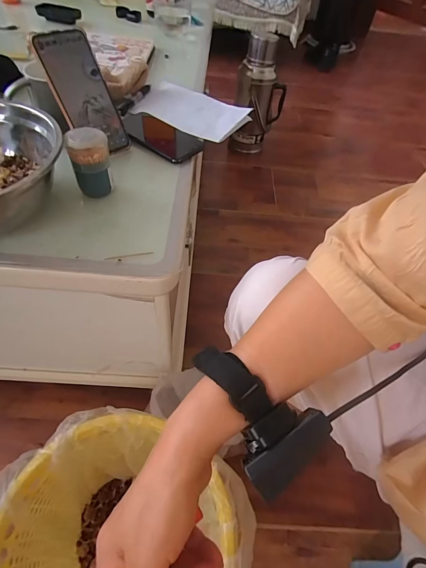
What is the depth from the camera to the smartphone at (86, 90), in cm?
43.9
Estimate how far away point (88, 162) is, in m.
0.38
